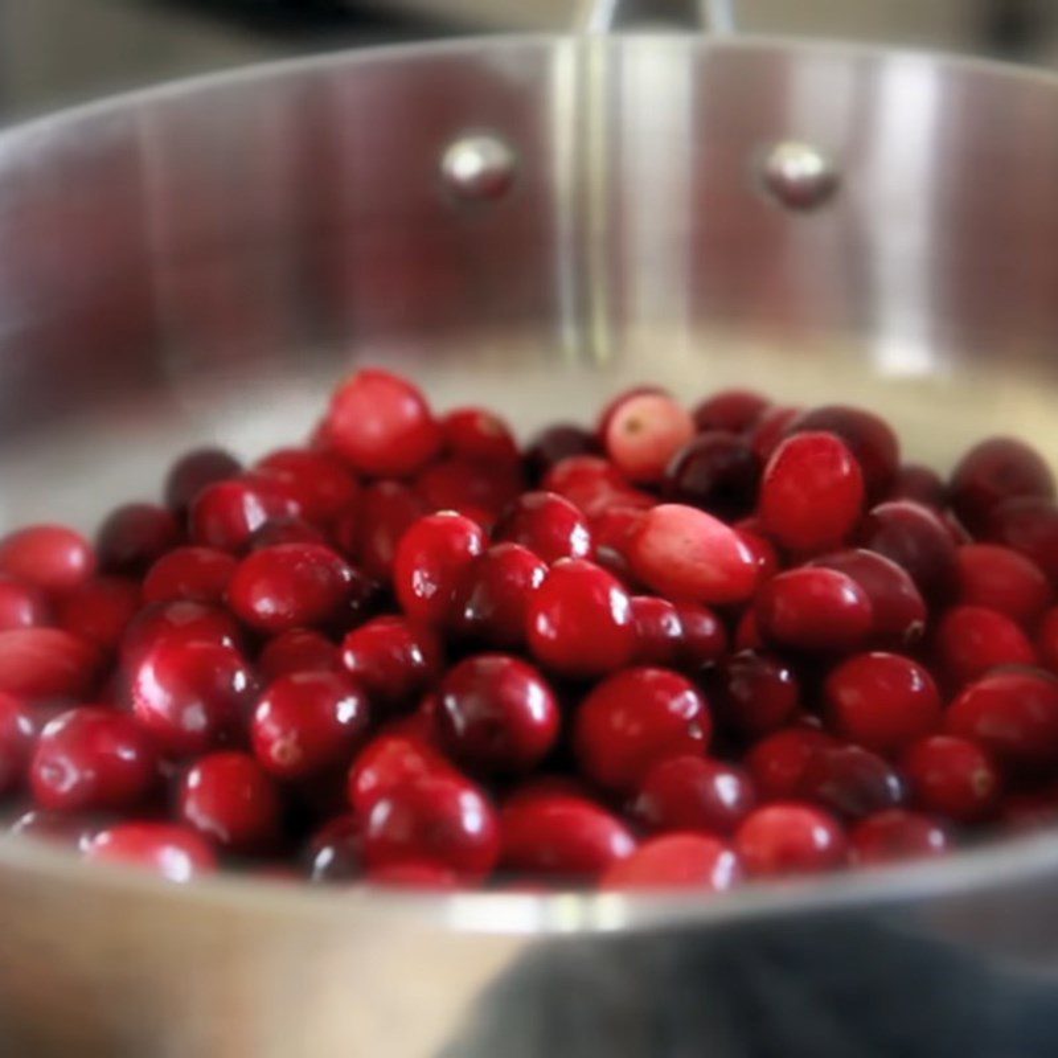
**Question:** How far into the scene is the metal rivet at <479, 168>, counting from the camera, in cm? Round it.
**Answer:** 51 cm.

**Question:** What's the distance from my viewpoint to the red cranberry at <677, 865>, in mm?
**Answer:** 355 mm.

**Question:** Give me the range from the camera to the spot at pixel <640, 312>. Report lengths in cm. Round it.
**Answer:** 52 cm.

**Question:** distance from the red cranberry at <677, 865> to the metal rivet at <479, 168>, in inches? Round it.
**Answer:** 7 in.

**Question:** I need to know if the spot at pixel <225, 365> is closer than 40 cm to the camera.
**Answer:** No.

